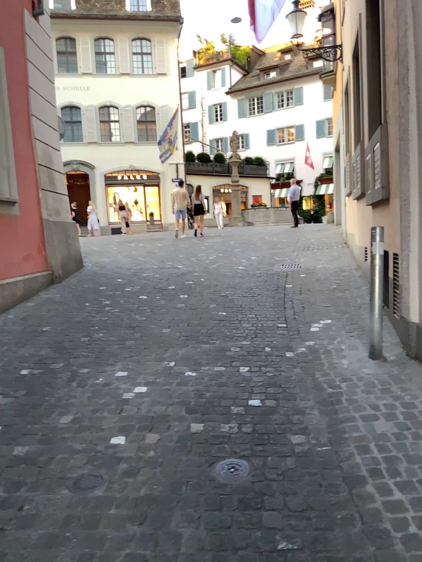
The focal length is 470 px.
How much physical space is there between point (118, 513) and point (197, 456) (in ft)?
1.83

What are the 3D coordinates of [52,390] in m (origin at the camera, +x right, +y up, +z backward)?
(-1.17, -0.86, -3.46)

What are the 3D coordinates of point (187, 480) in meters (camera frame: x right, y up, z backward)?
(-0.12, -1.04, -2.35)

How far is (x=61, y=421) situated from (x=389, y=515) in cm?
199

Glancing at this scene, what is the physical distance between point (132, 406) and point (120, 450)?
522 millimetres

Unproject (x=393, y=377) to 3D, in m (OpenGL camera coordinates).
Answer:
(1.32, -0.74, -3.36)

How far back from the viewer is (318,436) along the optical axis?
2682mm

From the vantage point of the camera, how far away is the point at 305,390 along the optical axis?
328 centimetres

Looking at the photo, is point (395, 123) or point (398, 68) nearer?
point (398, 68)

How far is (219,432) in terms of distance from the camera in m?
2.79

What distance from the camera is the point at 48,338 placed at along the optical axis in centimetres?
471

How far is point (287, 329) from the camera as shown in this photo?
15.2 feet

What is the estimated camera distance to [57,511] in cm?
217

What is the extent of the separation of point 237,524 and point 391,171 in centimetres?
342

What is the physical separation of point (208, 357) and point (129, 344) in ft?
2.78

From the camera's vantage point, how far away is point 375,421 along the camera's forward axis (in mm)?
2797

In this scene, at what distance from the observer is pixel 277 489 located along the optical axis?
2242 mm

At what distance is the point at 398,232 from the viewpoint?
409cm

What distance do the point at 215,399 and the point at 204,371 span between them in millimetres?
508
